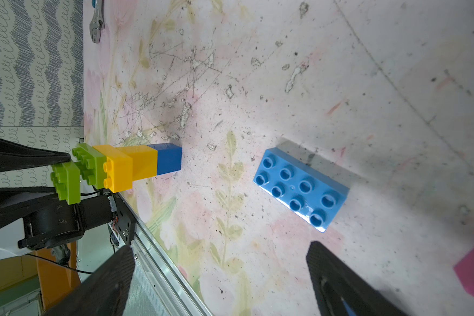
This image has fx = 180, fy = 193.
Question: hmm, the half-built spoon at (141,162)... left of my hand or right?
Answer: left

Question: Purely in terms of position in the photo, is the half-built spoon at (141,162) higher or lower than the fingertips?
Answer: higher

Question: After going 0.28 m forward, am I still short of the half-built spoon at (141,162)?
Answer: no

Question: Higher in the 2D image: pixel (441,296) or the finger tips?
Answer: the finger tips

